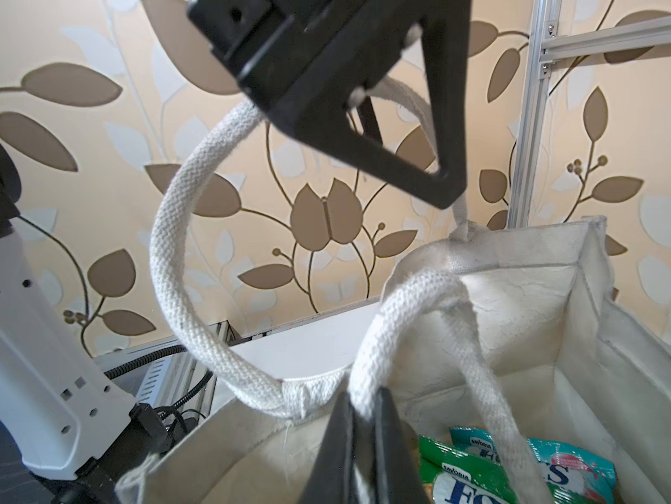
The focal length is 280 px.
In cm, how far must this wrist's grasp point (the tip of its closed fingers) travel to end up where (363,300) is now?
60.2

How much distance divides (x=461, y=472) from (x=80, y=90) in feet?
2.13

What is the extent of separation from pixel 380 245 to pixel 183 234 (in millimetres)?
559

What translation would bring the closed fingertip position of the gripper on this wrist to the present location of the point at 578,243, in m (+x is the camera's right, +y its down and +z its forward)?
(0.165, -0.054, 0.089)

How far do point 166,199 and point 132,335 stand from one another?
25.69 inches

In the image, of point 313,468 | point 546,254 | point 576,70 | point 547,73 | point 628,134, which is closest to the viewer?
point 313,468

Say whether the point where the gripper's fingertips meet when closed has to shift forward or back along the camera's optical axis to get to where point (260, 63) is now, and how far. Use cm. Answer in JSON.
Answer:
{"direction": "back", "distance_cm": 2.1}

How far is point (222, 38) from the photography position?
3.10 inches

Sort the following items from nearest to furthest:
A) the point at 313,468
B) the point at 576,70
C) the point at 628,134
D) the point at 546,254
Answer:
the point at 313,468 → the point at 546,254 → the point at 628,134 → the point at 576,70

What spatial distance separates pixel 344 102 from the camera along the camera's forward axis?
0.08 metres

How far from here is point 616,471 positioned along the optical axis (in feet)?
0.69

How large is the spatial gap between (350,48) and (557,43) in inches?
25.88

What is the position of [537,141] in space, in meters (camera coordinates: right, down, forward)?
(0.449, -0.230, 0.577)

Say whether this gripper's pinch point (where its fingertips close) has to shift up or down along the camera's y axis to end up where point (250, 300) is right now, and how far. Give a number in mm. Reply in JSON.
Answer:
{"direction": "down", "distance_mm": 50}

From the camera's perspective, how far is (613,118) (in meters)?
0.43

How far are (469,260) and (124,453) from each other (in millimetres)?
358

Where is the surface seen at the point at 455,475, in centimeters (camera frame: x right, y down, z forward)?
(9.8, 17.0, 22.3)

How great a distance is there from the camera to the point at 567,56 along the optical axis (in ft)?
1.51

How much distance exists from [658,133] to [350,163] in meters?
0.58

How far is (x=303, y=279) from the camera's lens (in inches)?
25.40

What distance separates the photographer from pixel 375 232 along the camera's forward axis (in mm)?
630

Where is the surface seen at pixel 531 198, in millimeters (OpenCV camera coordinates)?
(475, -121, 632)

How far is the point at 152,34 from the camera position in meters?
0.43

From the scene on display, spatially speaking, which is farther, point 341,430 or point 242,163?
point 242,163

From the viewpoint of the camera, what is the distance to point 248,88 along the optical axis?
0.08 m

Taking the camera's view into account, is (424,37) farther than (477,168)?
No
